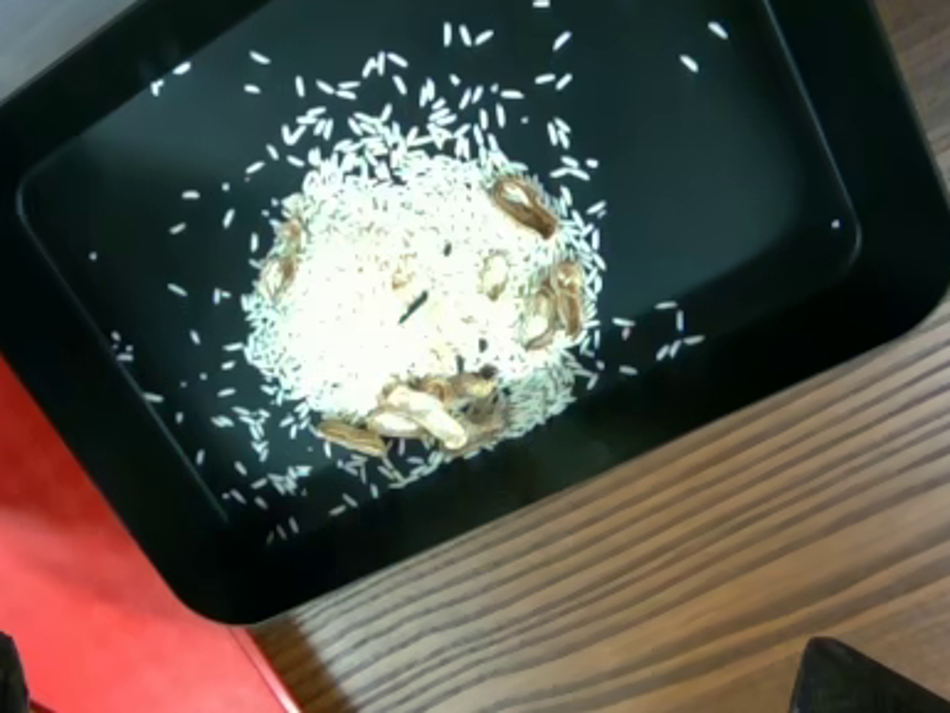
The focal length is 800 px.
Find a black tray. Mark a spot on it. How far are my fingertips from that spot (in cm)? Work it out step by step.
Where the fingertips would meet: pixel (405, 674), depth ≈ 9.5 cm
Black tray: pixel (778, 225), depth ≈ 25.6 cm
Forward = object depth − fingertip depth = 25.6 − 9.5 = 16.1 cm
Right of the fingertips ≈ 12.0 cm
Down from the fingertips ≈ -8.5 cm
Total distance = √(forward² + right² + down²) = √(16.1² + 12.0² + (-8.5)²) = 21.8 cm
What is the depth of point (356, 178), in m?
0.27
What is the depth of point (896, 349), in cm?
26.7
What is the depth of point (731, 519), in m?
0.29
